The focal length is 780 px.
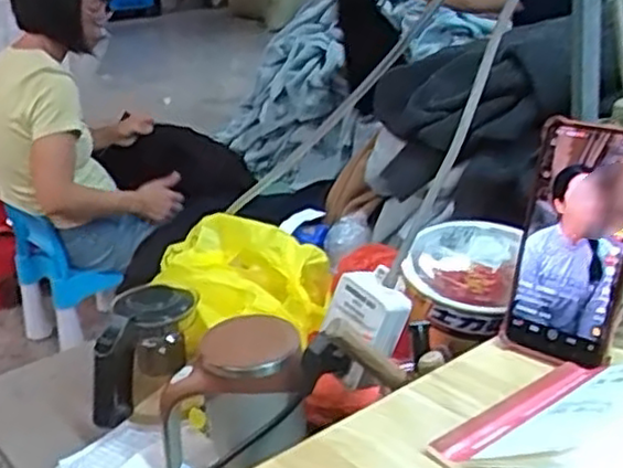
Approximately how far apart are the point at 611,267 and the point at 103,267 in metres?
1.465

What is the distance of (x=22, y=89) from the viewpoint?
1616 mm

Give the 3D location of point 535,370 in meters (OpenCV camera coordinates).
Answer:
(0.152, 0.093, 0.529)

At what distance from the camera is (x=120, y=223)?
1.750 m

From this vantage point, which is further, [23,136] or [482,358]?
[23,136]

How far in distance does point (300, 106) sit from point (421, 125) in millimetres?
2043

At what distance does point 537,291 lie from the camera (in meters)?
0.547

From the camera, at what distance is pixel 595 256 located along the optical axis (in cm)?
52.0

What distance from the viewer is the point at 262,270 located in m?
0.836

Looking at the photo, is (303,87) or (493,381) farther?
(303,87)

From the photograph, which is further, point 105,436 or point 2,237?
point 2,237

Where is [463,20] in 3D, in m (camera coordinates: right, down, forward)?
(0.538, -0.754, 2.746)

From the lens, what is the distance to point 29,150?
1.653 m

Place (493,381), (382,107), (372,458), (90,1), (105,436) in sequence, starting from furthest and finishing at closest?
1. (90,1)
2. (382,107)
3. (105,436)
4. (493,381)
5. (372,458)

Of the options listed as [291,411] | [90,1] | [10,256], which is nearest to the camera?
[291,411]

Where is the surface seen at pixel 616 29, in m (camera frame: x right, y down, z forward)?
(0.246, -0.165, 0.627)

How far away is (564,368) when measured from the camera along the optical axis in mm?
521

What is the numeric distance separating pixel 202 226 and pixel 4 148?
985mm

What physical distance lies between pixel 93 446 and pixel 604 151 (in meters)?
0.540

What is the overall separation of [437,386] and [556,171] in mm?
169

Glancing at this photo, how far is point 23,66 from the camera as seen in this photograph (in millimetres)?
1675

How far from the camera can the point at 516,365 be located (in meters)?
0.536

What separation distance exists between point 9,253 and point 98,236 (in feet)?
1.370
